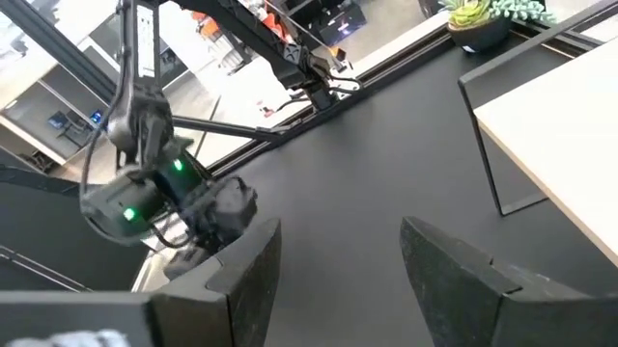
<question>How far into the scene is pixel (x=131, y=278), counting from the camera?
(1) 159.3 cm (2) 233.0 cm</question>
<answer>2</answer>
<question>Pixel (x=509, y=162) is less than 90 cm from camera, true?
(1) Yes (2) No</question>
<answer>1</answer>
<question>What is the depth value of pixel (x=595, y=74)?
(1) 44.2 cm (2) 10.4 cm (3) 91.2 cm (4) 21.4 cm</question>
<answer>4</answer>
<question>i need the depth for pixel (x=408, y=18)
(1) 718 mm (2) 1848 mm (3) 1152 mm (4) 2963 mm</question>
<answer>4</answer>
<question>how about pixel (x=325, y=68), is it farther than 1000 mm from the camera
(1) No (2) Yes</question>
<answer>1</answer>
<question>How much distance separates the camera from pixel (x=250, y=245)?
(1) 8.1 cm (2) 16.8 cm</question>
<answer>1</answer>
